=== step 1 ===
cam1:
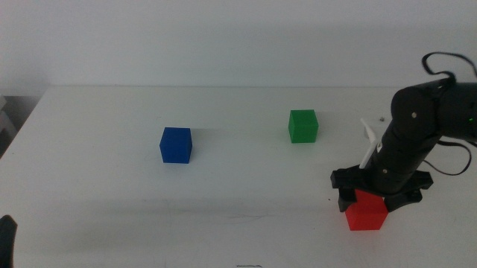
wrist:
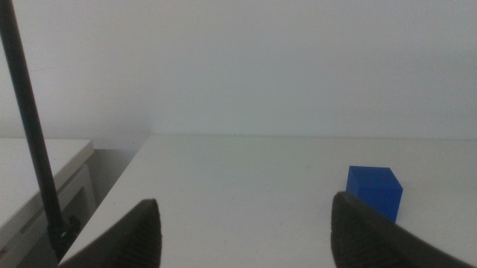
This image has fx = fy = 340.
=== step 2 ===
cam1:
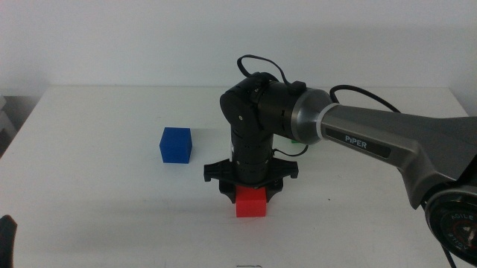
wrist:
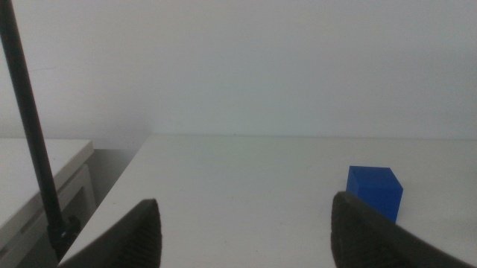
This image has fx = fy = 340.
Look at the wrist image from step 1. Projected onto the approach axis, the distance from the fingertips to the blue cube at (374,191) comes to twenty-three centimetres.
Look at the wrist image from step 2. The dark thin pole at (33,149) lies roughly forty-three centimetres from the fingertips.
